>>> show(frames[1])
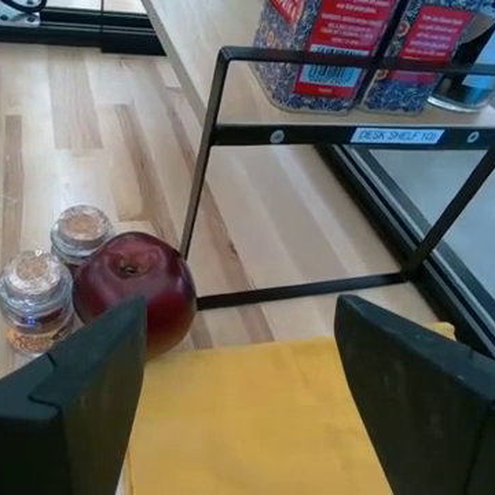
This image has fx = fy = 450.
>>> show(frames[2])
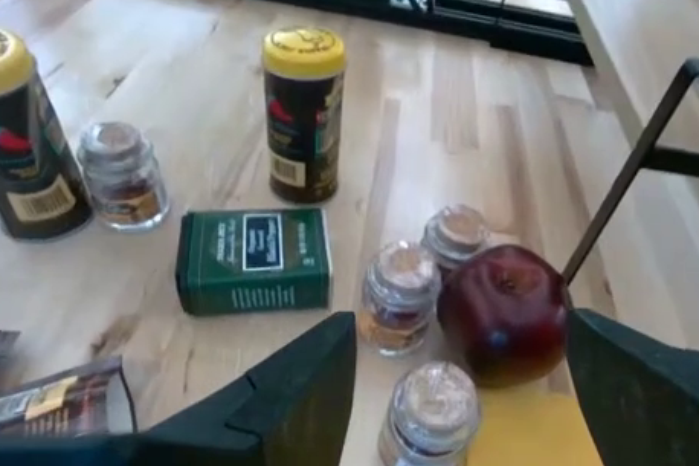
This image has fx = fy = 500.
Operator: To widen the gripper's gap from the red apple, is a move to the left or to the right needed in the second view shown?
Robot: Left
